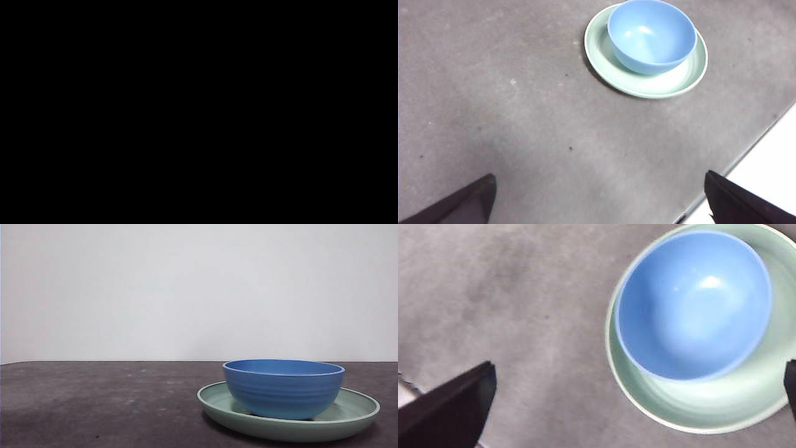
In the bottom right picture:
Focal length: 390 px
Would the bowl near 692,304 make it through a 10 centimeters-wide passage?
No
